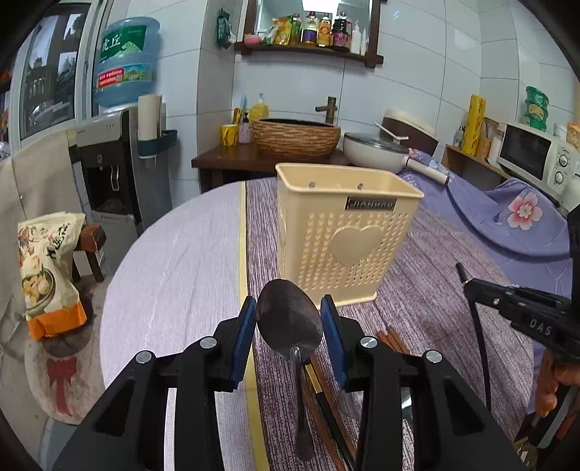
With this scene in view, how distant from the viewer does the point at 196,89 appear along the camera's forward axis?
67.3 centimetres

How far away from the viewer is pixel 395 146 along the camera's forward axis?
74.8 cm

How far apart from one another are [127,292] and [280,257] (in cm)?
22.0

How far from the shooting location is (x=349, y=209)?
0.597 ft

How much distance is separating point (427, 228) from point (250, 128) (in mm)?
918

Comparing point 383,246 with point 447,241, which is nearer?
point 383,246

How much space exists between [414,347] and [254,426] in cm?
19.8

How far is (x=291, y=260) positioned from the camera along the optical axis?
0.208 m

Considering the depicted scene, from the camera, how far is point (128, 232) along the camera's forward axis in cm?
74.2

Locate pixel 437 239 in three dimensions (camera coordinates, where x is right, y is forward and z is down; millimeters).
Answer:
(341, 432, -9)

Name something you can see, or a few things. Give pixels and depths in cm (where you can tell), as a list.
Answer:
- cream plastic utensil holder (344, 232): 19.5 cm
- microwave (536, 156)
- water dispenser (116, 167)
- metal spoon (288, 319): 10.7 cm
- pan (373, 149): 71.4 cm
- wooden basin (295, 136): 73.9 cm

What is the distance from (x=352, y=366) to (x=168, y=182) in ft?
3.544

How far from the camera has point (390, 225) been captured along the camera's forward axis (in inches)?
8.08

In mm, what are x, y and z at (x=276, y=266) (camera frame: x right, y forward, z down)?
(-20, 319, 33)

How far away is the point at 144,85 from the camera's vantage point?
561mm

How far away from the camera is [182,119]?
74.9 centimetres

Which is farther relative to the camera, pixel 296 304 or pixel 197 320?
pixel 197 320
